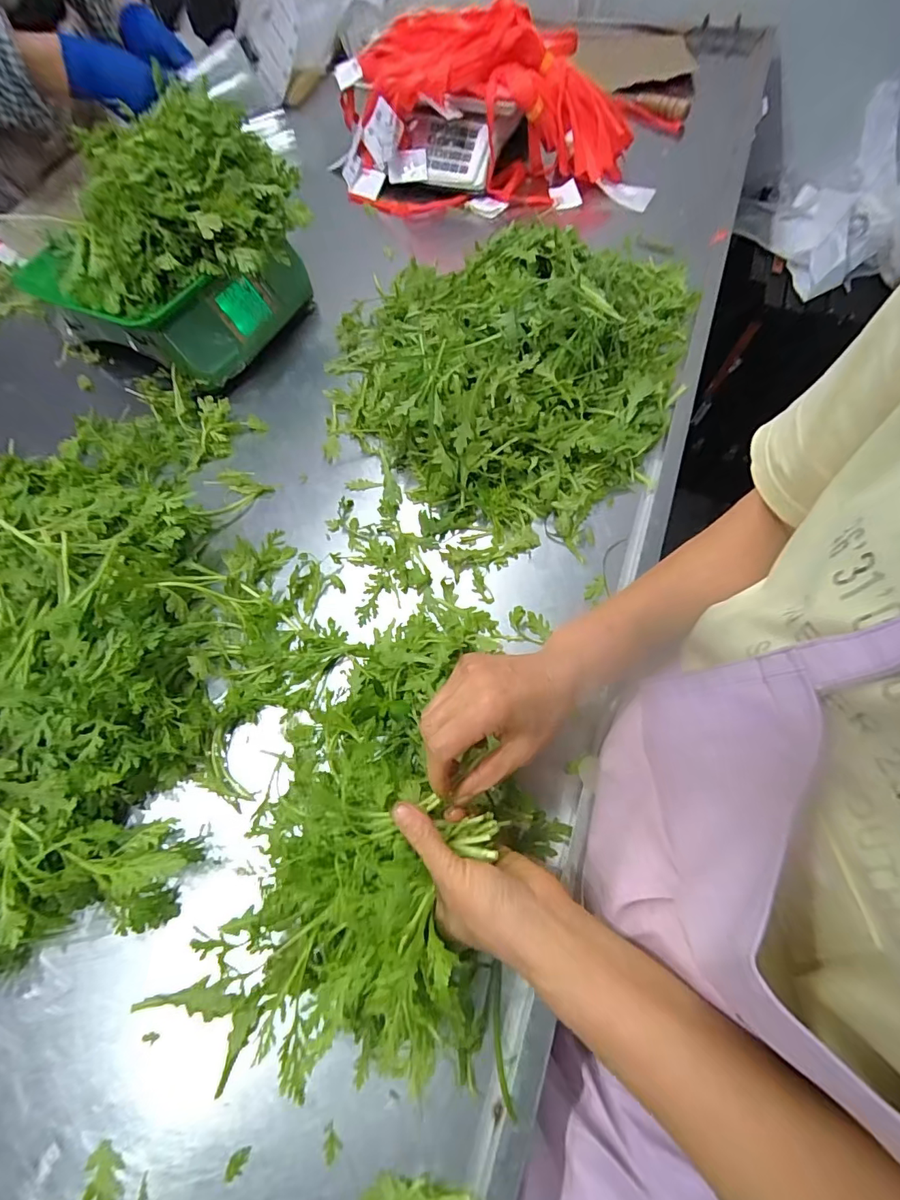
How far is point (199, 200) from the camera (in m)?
0.472
